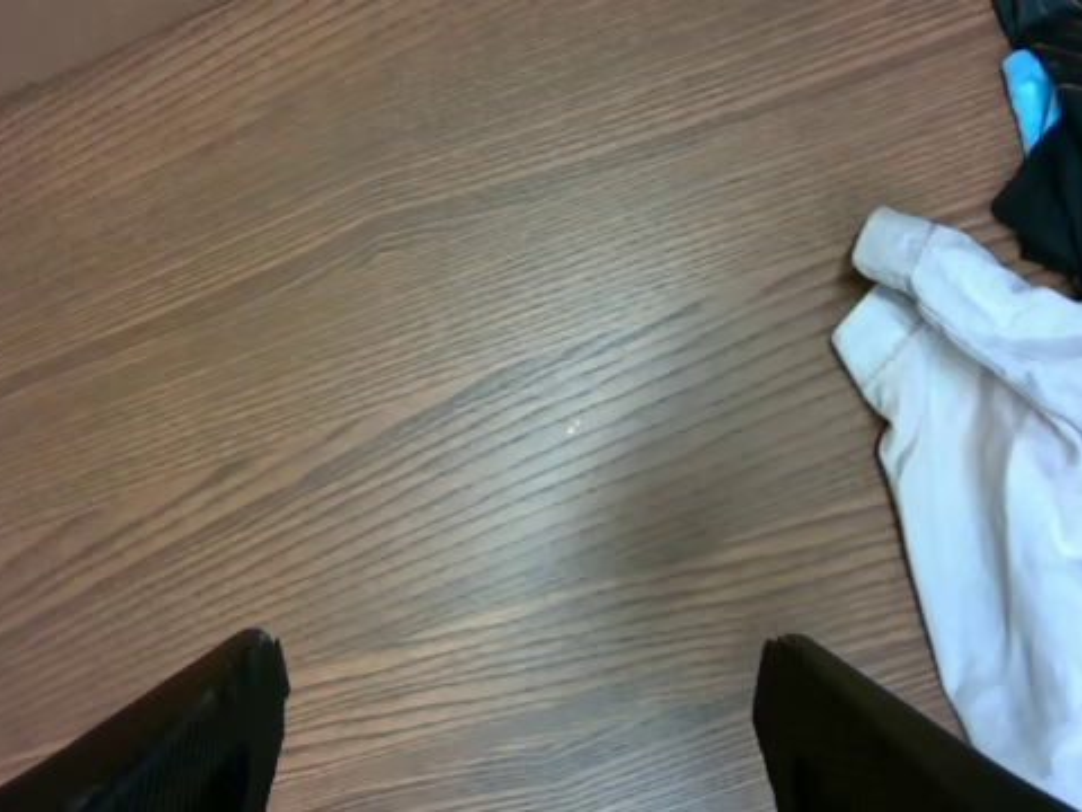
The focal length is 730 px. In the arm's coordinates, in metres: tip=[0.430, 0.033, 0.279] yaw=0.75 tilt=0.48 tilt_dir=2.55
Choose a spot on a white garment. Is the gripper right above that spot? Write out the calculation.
White garment: at (1067, 519)
Spot straight below the gripper: (585, 492)
Offset right in the image ≈ 0.212 m
Offset up in the image ≈ -0.006 m
Image right, in the arm's axes = (cos(yaw), sin(yaw)) = (cos(0.75), sin(0.75)) = (0.732, 0.682)
Image up, in the arm's axes = (-sin(yaw), cos(yaw)) = (-0.682, 0.732)
Move = offset right × image right + offset up × image up = 0.212 × (0.732, 0.682) + (-0.006) × (-0.682, 0.732) = (0.159, 0.140) m
New position = tip + move = (0.430, 0.033) + (0.159, 0.140) = (0.589, 0.173) m
Distance to move = √(0.159² + 0.140²) = 0.212 m
Lined up (within 0.02 m)? 0.212 ≥ 0.02, so no
